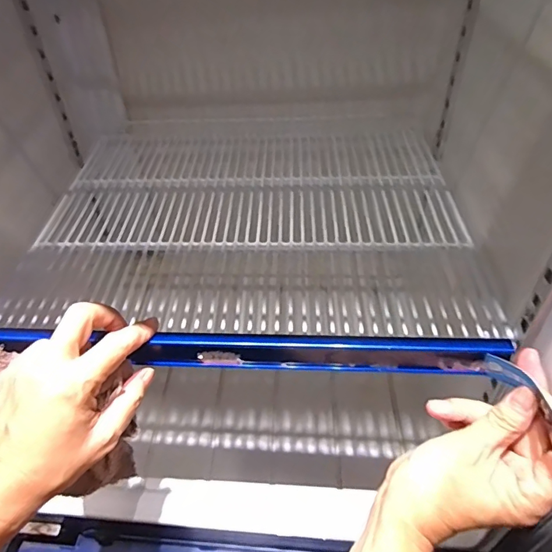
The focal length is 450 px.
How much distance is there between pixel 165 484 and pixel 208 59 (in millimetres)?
513

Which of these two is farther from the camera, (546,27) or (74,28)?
(74,28)

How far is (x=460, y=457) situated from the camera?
30.5cm

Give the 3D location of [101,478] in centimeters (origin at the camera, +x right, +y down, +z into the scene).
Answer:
(-12.5, 14.3, 31.5)

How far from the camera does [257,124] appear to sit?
0.590m

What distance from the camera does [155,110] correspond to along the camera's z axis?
23.53 inches

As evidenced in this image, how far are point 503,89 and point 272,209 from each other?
0.743ft

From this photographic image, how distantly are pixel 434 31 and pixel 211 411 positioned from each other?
524 millimetres

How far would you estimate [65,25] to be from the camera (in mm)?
514

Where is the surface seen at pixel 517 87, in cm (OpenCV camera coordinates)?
(18.3, -14.5, 36.1)

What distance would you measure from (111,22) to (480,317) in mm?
517

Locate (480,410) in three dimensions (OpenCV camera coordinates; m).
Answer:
(0.137, 0.091, 0.324)

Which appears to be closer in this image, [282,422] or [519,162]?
[519,162]

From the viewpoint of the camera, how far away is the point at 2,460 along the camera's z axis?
0.861ft

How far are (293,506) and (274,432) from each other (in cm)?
8.3

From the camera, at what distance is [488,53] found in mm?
415

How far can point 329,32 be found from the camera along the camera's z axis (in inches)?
21.38

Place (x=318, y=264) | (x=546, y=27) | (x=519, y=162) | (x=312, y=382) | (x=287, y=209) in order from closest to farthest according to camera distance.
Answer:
(x=546, y=27), (x=519, y=162), (x=287, y=209), (x=312, y=382), (x=318, y=264)

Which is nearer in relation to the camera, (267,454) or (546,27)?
(546,27)

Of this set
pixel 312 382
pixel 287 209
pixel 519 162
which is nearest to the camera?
pixel 519 162

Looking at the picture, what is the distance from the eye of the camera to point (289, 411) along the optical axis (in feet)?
1.832

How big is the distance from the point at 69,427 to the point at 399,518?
221 millimetres

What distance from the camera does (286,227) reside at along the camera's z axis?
45.5cm
